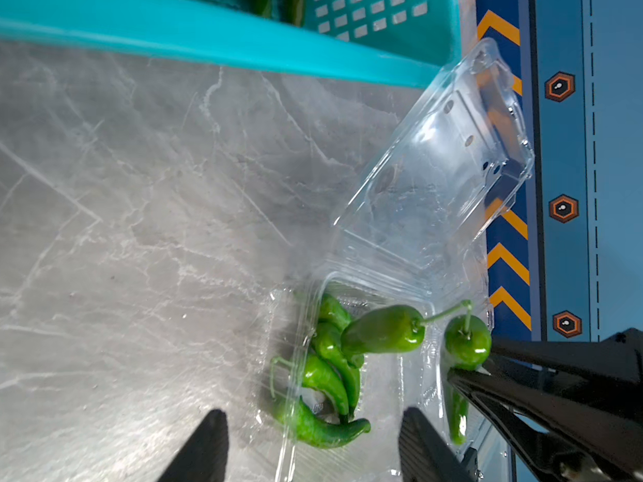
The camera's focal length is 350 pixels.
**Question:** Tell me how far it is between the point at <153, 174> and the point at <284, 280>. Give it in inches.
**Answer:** around 4.4 inches

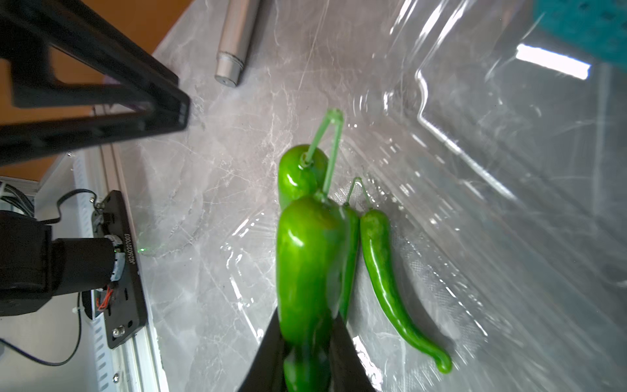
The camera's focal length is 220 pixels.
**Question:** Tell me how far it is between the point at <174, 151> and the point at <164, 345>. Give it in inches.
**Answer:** around 8.8 inches

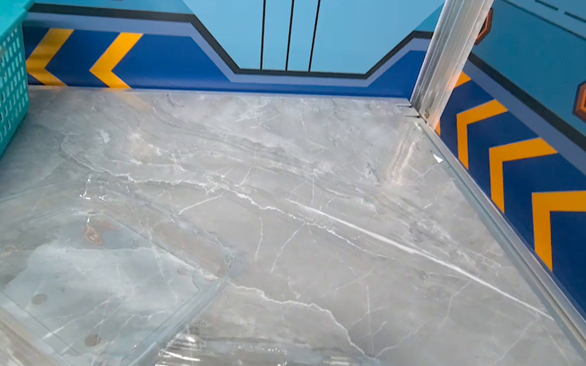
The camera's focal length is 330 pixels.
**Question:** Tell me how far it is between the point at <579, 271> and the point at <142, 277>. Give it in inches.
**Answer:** around 15.6 inches

